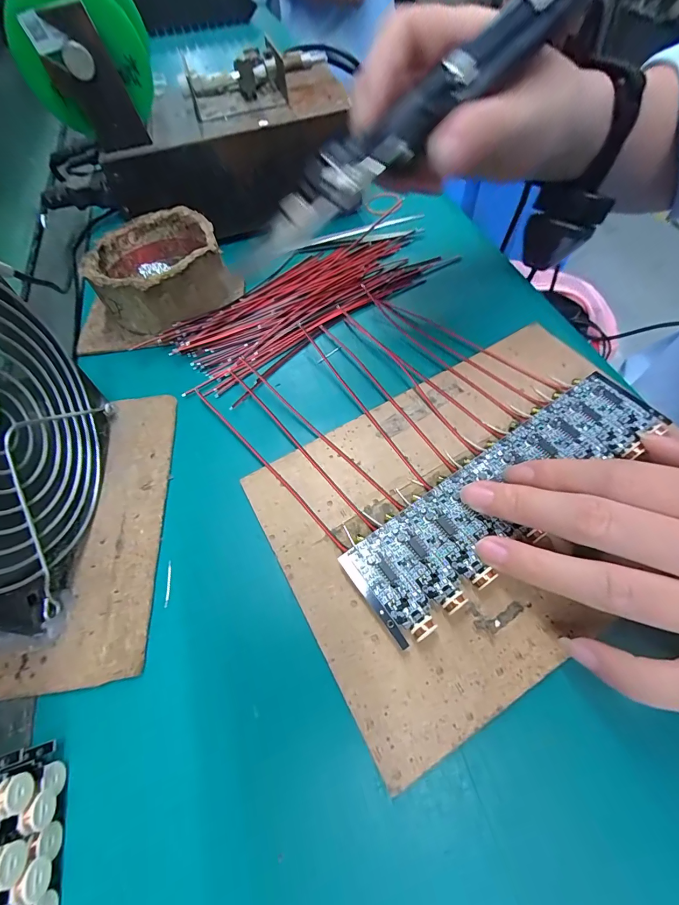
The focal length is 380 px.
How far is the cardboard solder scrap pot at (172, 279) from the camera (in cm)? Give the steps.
Edge pixels: (91, 287), (211, 224)
Physical size ≈ 9.1 cm
Apparent size = sqrt((211 - 91)^2 + (287 - 224)^2) = 136 px
Depth = focal length * physical size / apparent size = 380 * 9.1 / 136 = 25.4 cm
